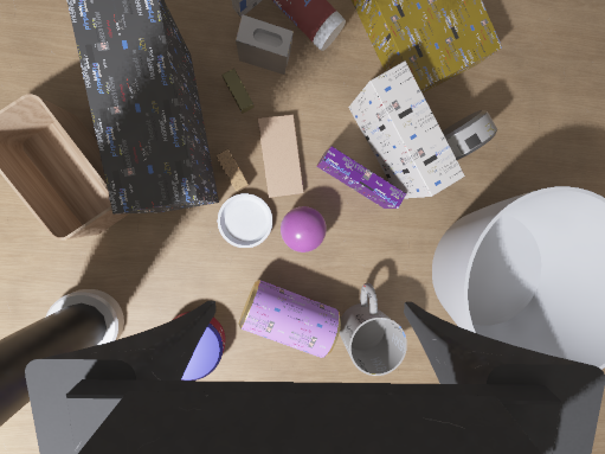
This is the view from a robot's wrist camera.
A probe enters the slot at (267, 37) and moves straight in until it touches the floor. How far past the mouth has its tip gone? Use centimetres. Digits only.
0.8
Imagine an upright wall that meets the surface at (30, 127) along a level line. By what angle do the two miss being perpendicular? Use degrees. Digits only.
90
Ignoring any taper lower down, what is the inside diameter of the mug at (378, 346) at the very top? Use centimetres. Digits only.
7.1
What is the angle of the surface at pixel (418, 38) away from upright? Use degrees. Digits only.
90
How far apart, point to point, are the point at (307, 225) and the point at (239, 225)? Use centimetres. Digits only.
10.4
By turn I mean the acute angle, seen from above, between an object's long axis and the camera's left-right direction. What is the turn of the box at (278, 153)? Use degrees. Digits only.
82
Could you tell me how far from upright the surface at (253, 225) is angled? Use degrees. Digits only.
90
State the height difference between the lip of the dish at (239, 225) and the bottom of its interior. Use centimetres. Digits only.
1.0
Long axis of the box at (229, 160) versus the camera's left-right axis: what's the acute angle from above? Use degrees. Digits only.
61
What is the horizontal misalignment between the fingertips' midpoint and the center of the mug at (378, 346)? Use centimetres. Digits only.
17.9
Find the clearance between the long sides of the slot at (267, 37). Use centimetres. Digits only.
1.6
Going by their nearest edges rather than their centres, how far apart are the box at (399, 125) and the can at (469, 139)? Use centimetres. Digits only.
0.5
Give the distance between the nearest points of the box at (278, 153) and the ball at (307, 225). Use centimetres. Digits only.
2.1
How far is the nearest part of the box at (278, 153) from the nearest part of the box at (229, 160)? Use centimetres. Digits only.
2.4
